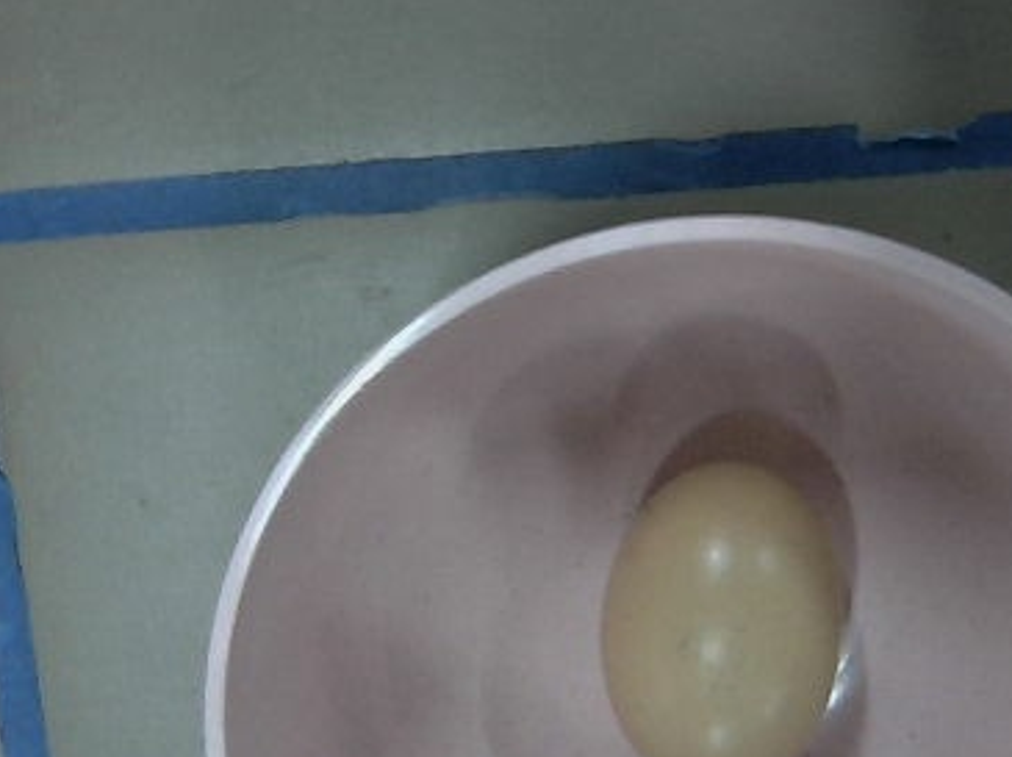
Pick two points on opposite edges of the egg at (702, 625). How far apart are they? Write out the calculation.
Actual size: about 4.2 cm
Endpoints: (602, 605), (839, 653)
Size in pixels = sqrt((839 - 602)^2 + (653 - 605)^2) = 242 px
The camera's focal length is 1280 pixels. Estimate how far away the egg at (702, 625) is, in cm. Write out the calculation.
Distance = focal length * actual size / size in pixels = 1280 * 4.2 / 242 = 22.2 cm
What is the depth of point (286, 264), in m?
0.247
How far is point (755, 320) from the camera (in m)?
0.222
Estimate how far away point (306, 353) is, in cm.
24.9
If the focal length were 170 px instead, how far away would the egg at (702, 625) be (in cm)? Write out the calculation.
Distance = focal length * actual size / size in pixels = 170 * 4.2 / 242 = 3.0 cm
